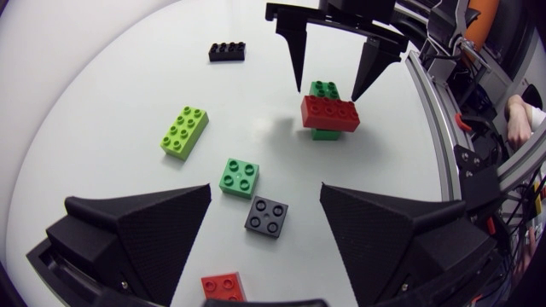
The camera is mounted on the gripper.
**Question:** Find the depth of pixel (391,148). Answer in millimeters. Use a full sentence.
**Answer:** Measured from the camera, pixel (391,148) is 245 mm away.

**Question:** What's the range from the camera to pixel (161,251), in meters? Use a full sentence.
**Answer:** Looking through the camera, pixel (161,251) is about 0.06 m away.

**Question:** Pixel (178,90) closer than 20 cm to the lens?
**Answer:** No

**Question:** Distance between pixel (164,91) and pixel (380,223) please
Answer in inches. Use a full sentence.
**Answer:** Measured point to point, pixel (164,91) and pixel (380,223) are 14 in apart.

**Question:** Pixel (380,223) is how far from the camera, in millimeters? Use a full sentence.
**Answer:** The estimated depth of pixel (380,223) from the camera is 52 mm.

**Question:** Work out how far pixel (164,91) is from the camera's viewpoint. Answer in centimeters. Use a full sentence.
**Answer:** The distance from the camera to pixel (164,91) is 30 cm.

